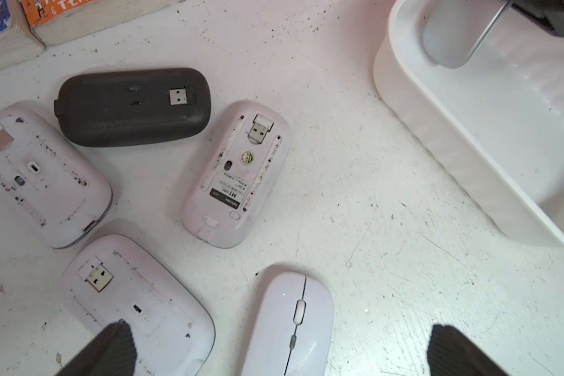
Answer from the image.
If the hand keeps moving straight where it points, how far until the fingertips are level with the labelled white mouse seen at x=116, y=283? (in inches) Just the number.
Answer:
3.9
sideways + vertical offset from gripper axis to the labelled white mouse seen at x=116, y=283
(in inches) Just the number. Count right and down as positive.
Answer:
(-4.7, 3.2)
